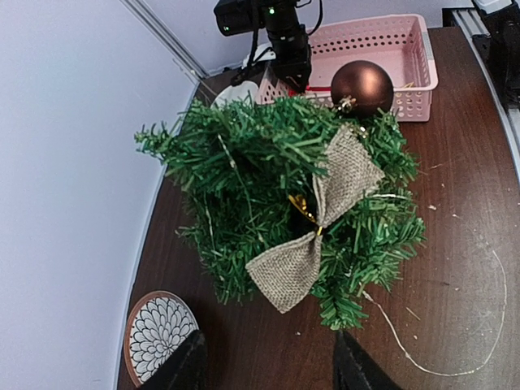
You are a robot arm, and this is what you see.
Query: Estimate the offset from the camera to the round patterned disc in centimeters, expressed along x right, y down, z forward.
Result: (-19.7, 21.9, 45.0)
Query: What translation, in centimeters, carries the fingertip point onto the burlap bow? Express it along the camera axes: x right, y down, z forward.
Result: (1.0, -1.0, 7.2)
